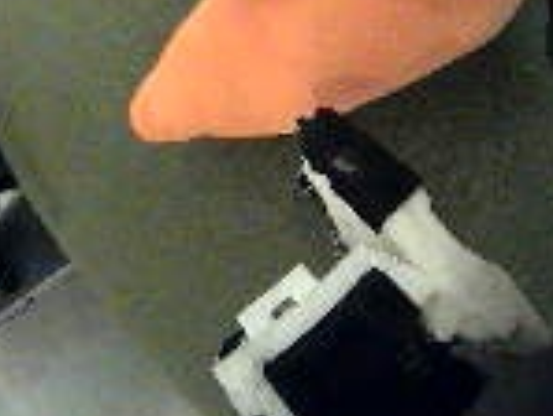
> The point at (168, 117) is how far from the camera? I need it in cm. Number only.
8.5
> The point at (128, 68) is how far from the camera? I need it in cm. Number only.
12.2
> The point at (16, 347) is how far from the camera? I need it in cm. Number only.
91.2
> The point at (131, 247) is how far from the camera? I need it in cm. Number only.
15.6
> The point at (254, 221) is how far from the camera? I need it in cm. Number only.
14.4
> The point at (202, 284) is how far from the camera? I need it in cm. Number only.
15.8
